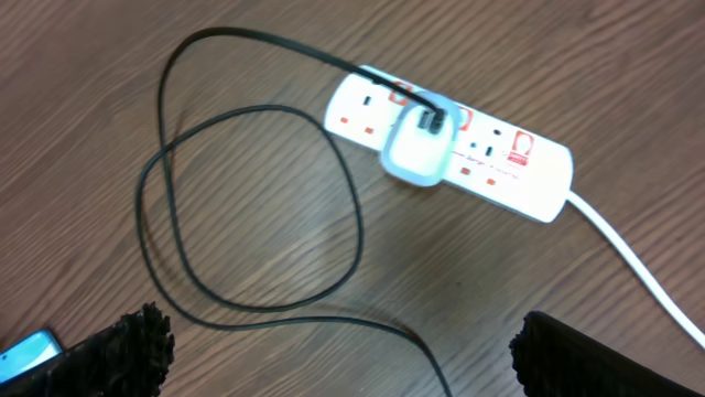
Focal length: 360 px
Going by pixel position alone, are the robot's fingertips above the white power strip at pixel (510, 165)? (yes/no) No.
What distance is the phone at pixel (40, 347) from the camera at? Approximately 32.7 cm.
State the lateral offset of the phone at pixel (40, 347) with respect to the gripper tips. It's 28.6 cm left.
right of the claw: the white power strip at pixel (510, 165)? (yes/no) Yes
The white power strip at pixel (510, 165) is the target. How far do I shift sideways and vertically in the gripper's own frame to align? The gripper should go 12.9 cm right and 2.5 cm down.
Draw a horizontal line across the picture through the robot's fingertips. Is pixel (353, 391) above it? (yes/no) No.
